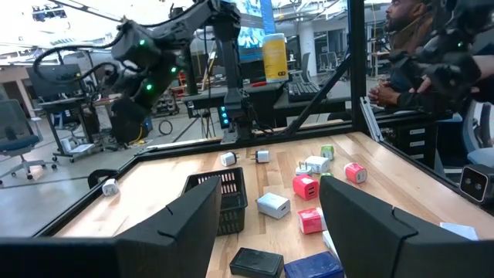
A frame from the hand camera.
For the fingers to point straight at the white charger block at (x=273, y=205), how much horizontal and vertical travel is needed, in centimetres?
Translate 3.0 cm to the right and 18.8 cm down.
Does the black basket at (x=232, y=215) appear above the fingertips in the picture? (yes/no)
No.
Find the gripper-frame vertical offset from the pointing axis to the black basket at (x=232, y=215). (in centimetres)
Around 18.6 cm down, I think.
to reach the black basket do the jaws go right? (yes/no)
No.
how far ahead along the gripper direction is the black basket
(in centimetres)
Roughly 23.1 cm ahead of the tips.
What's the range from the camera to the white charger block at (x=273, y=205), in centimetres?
That's 41.9 cm.
